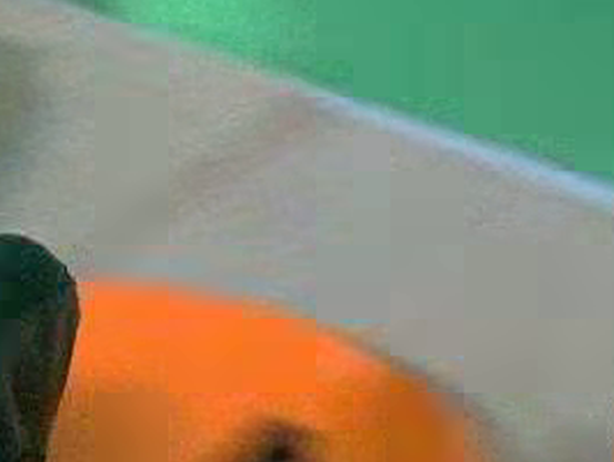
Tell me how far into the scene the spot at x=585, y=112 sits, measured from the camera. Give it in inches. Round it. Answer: 11 in from the camera.
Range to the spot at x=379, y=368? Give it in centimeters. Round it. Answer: I'd estimate 24 cm.
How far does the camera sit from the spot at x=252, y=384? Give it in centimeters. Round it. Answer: Close to 24 cm.
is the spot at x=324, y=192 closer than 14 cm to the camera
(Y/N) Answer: N
